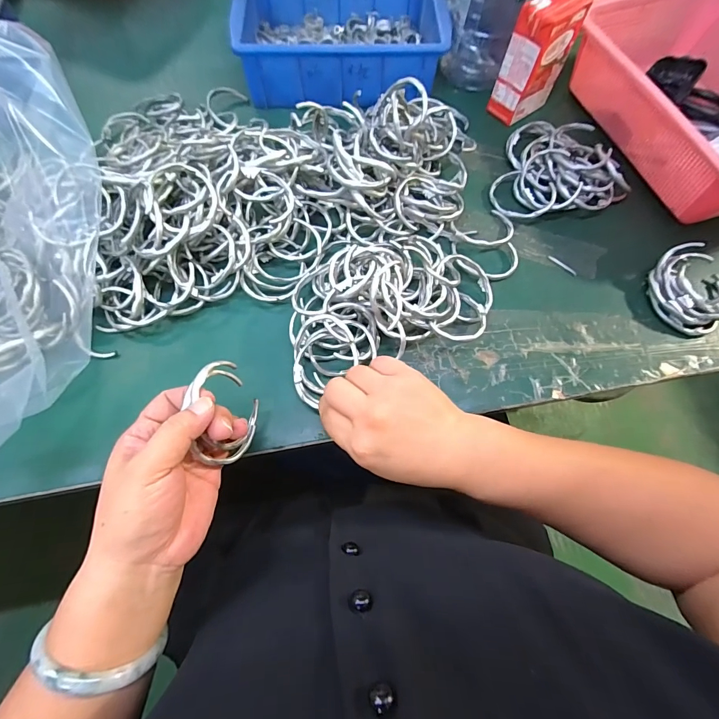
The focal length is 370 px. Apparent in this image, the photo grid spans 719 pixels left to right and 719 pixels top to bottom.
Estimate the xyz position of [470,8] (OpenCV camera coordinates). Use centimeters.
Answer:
(12.2, -39.2, 41.5)

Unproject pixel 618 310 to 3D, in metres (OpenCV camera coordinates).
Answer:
(0.250, -0.048, 0.370)

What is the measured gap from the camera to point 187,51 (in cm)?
50.9

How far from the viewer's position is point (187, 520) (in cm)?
22.5

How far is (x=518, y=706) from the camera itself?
0.142 meters

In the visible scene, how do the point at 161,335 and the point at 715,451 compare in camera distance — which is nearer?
the point at 161,335

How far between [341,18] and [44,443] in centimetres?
61.2

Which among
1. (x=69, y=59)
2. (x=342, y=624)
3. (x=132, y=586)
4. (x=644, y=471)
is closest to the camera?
(x=342, y=624)

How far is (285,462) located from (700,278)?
497 mm

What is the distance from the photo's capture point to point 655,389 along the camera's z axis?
40.62 inches

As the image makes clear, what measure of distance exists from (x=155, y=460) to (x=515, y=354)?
0.302 m

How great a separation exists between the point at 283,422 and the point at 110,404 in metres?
0.150

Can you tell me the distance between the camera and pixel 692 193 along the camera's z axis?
0.376 metres

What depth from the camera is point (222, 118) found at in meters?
0.435

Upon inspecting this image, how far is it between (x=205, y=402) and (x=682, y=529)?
0.303 meters

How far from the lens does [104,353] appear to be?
323mm

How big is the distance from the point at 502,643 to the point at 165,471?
7.35 inches

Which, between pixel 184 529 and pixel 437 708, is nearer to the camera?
pixel 437 708

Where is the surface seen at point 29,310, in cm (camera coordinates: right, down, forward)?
(-28.5, -4.2, 30.8)

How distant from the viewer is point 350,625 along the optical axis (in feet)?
0.575

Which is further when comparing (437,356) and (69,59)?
(69,59)

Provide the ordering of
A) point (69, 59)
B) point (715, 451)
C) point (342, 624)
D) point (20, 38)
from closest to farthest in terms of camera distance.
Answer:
point (342, 624) < point (20, 38) < point (69, 59) < point (715, 451)

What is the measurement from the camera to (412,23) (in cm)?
49.3
